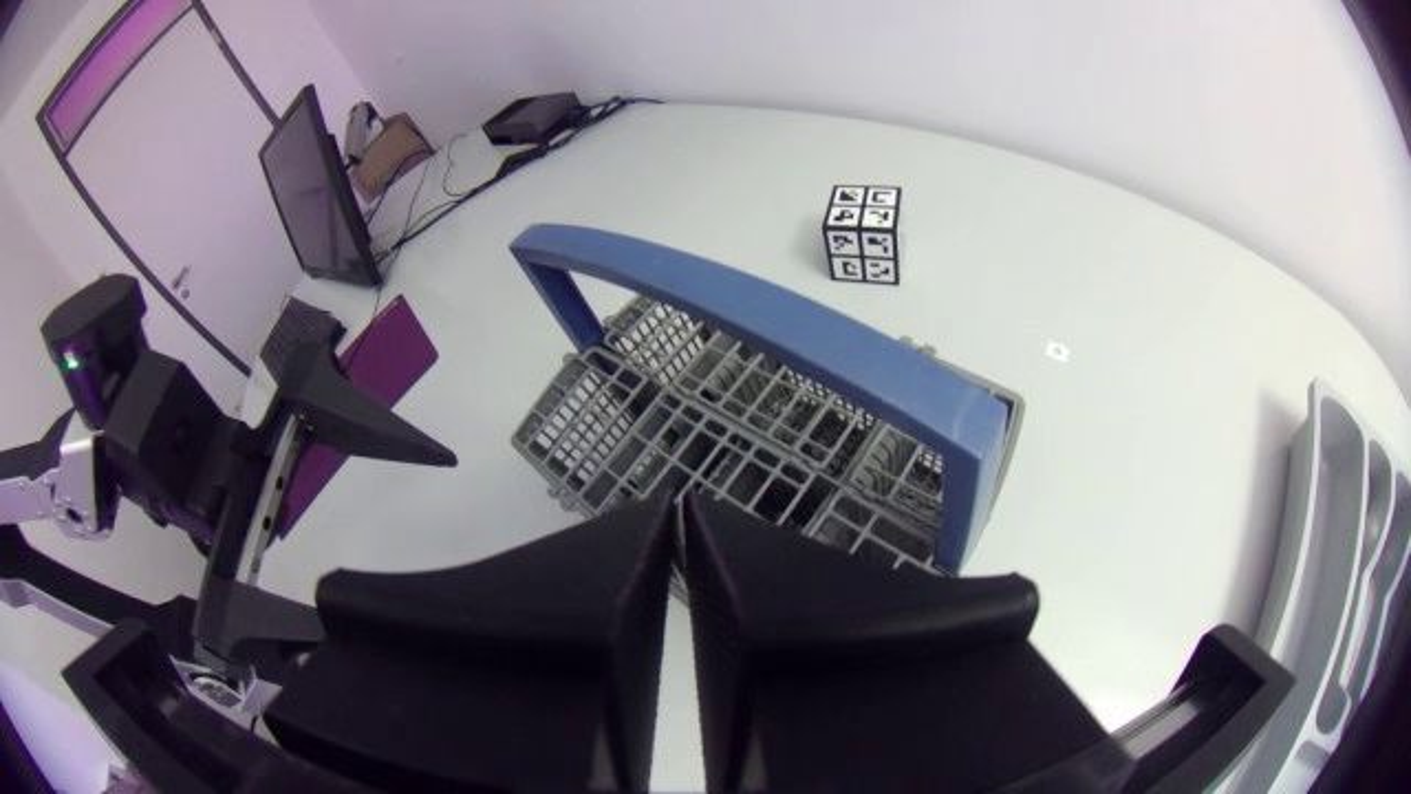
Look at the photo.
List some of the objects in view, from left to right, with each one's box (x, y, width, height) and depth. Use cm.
1. black monitor: [260, 86, 121, 199], 77.6 cm
2. black keyboard: [260, 298, 86, 84], 81.0 cm
3. purple book: [280, 296, 159, 240], 60.3 cm
4. black box: [483, 93, 99, 53], 83.1 cm
5. black and white cube: [822, 185, 80, 100], 35.9 cm

